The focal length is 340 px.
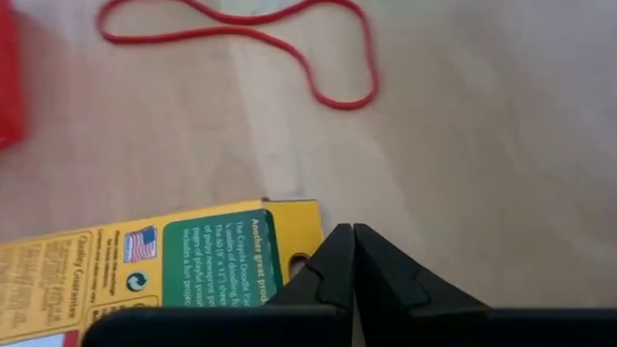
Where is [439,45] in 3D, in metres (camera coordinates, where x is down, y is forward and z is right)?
(-0.059, 0.153, 0.060)

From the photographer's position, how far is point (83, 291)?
0.10 m

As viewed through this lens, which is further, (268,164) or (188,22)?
(188,22)

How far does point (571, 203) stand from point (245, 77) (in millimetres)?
136

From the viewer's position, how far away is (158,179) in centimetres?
12.5

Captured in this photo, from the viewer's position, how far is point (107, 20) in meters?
0.17

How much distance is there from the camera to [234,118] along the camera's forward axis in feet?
0.45

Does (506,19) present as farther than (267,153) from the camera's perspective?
Yes

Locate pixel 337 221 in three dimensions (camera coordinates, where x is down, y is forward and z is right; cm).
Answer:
(1.7, 11.5, 1.0)

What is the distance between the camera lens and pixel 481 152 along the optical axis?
126 mm

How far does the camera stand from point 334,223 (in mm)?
115

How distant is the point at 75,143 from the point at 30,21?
84 millimetres

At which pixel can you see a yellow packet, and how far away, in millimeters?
[141,272], 103 millimeters

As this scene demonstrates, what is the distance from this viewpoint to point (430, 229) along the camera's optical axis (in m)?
0.11

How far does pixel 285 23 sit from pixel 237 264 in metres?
0.12

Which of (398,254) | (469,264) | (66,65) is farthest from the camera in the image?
(66,65)

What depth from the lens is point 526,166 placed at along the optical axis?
12.3 centimetres

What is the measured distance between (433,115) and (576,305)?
80mm
